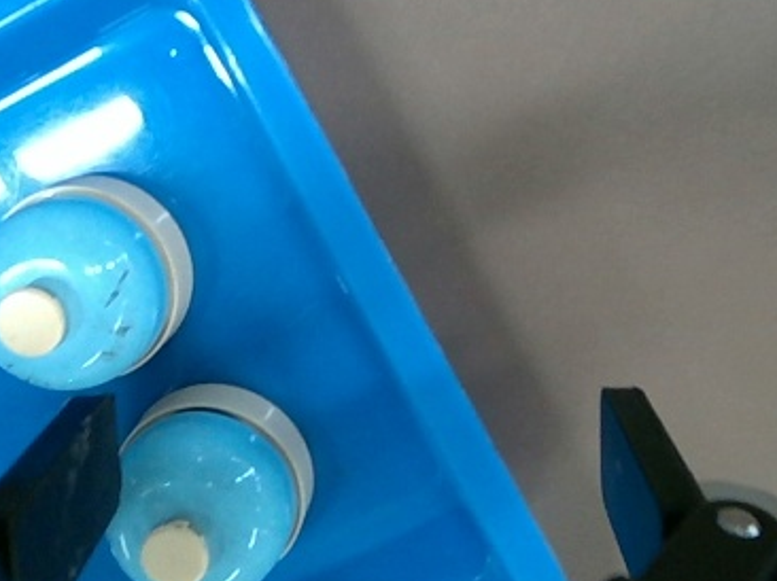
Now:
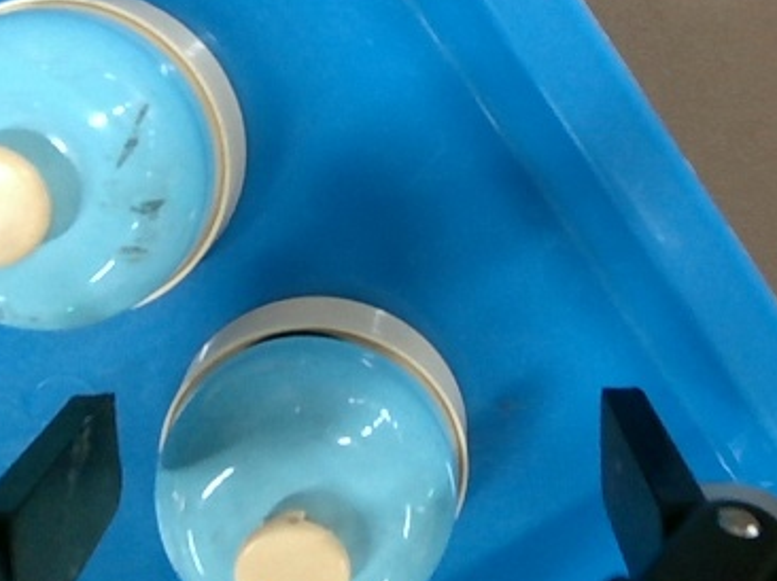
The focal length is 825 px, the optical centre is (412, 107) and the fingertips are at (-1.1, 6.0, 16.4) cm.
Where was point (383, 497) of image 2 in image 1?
[238, 520]
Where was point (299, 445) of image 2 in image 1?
[192, 481]
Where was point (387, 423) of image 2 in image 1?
[252, 476]
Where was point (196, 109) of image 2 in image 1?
[158, 270]
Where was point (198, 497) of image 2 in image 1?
[129, 503]
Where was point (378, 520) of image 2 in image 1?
[233, 535]
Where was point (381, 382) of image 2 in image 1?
[252, 450]
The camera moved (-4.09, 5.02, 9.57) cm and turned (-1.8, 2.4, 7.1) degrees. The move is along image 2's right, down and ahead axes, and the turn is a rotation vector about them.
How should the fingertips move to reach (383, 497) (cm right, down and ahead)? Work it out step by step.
In image 1: (238, 520)
Lens distortion: small
With the camera's turn undone = (238, 520) rotated by (1.8, -2.4, -7.1) degrees = (255, 512)
Parallax in x = 255 - 383 = -128 px
Pixels from centre = 255 - 412 = -157 px
Depth = (focal length * move right - pixels from centre * move ahead) / parallax = (825 * (-4.09) - (-157) * 9.57) / (-128) = (-3374.25 - (-1502.49)) / (-128) = -1871.76 / (-128) = 14.6 cm
Right of the camera = (x - centre x) * depth / focal length = (383 - 412) * 14.6 / 825 = -0.5 cm
Down from the camera = (y - centre y) * depth / focal length = (497 - 107) * 14.6 / 825 = 6.9 cm
From the fingertips = (right, down, depth) - fingertips = (-0.5, 6.9, 14.6) - (-1.1, 6.0, 16.4) = (0.6, 0.9, -1.8) cm
Between the fingers? yes
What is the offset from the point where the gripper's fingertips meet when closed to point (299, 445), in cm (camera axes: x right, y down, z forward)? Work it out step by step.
In image 1: (192, 481)
Lens distortion: small
With the camera's turn undone = (192, 481) rotated by (1.8, -2.4, -7.1) degrees = (204, 480)
Parallax in x = 204 - 299 = -95 px
Pixels from centre = 204 - 412 = -208 px
Depth = (focal length * move right - pixels from centre * move ahead) / parallax = (825 * (-4.09) - (-208) * 9.57) / (-95) = (-3374.25 - (-1990.56)) / (-95) = -1383.69 / (-95) = 14.6 cm
Right of the camera = (x - centre x) * depth / focal length = (299 - 412) * 14.6 / 825 = -2.0 cm
Down from the camera = (y - centre y) * depth / focal length = (445 - 107) * 14.6 / 825 = 6.0 cm
From the fingertips = (right, down, depth) - fingertips = (-2.0, 6.0, 14.6) - (-1.1, 6.0, 16.4) = (-0.9, 0.0, -1.8) cm
Between the fingers? yes
